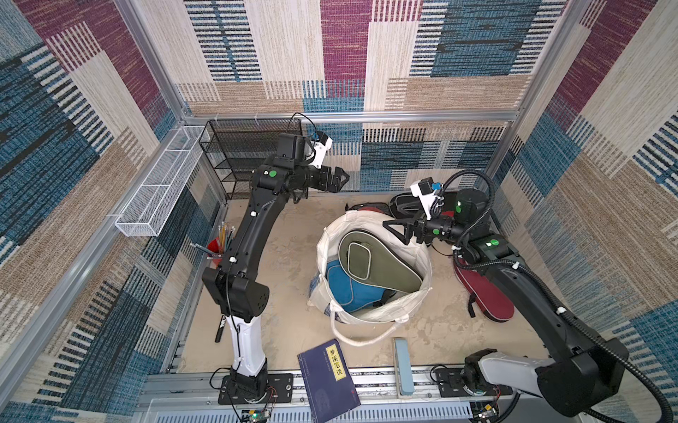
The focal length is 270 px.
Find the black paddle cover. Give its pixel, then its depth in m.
(404, 205), 0.722 m
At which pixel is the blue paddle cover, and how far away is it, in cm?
(353, 295), 87.9 cm
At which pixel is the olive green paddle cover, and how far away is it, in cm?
(366, 260), 83.2 cm
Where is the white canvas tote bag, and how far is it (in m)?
(393, 236), 0.655 m
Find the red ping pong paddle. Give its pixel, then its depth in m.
(365, 208), 1.152 m
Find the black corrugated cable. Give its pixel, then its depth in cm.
(518, 267), 49.8 cm
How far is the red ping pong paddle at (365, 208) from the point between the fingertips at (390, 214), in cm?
45.0
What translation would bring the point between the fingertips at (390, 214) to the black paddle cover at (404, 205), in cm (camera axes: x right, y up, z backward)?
4.2, 2.5, -1.8
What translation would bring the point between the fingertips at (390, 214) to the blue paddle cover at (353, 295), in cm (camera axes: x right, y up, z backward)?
-9.0, -26.3, -17.6
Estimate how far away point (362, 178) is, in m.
1.217
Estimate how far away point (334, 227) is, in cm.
77.4
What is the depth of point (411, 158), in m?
1.142
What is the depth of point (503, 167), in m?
1.096
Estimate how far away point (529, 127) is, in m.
0.941
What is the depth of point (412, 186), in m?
0.624
